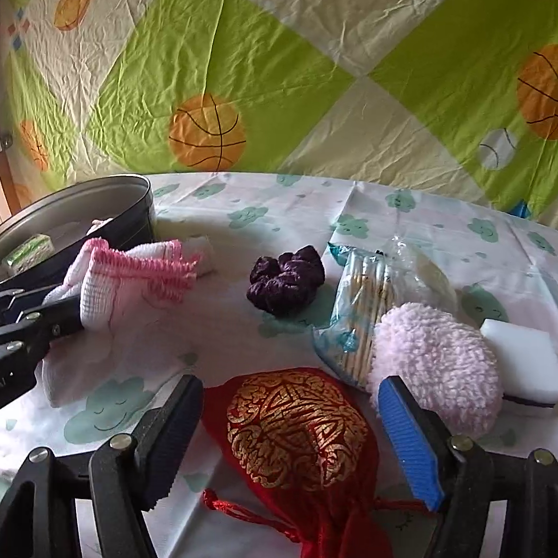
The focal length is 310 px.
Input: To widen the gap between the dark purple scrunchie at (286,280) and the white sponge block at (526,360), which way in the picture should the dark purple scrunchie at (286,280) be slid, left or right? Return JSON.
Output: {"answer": "left"}
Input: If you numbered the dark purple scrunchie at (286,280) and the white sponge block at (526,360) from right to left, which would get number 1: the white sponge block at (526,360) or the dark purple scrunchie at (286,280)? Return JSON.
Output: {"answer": "the white sponge block"}
